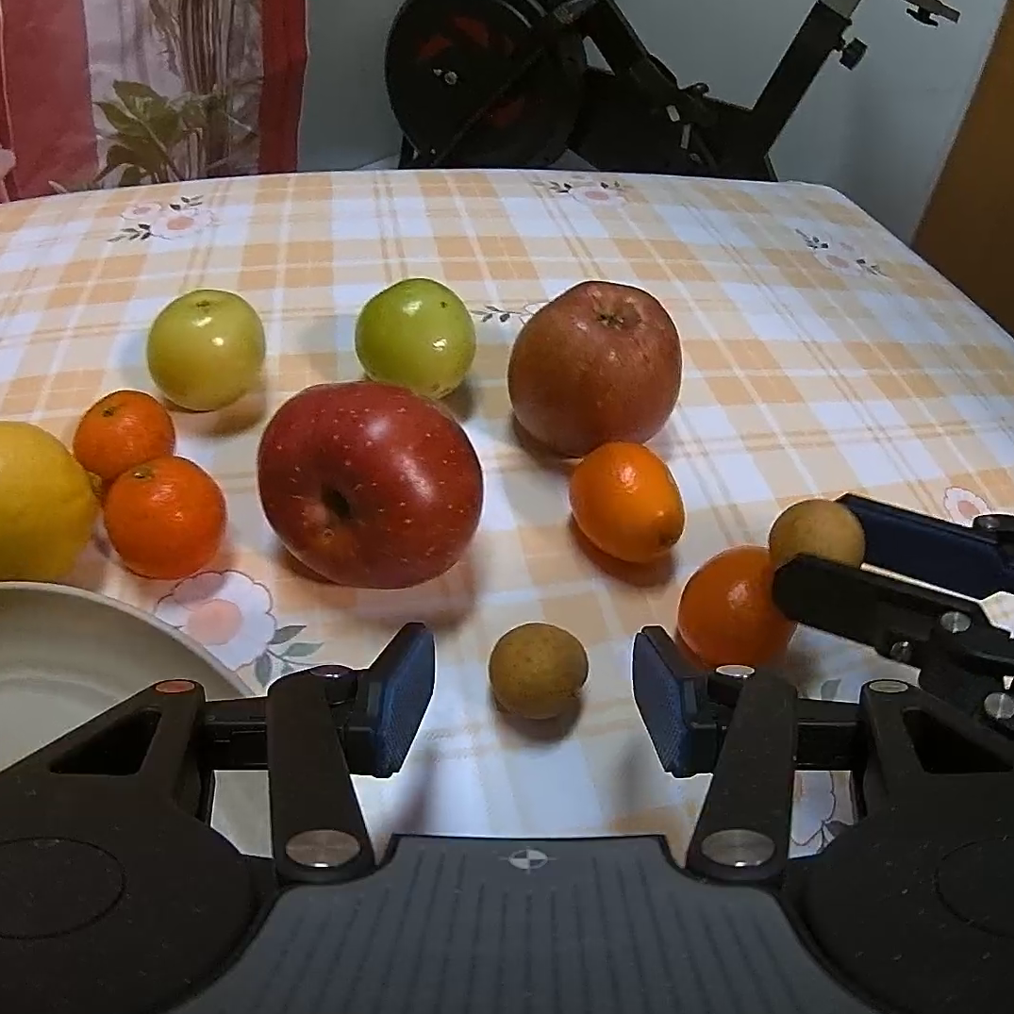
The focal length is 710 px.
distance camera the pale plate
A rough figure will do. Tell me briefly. About 6 inches from the camera.
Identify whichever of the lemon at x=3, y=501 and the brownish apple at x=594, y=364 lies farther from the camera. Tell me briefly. Farther: the brownish apple
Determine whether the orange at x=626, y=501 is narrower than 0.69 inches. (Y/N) N
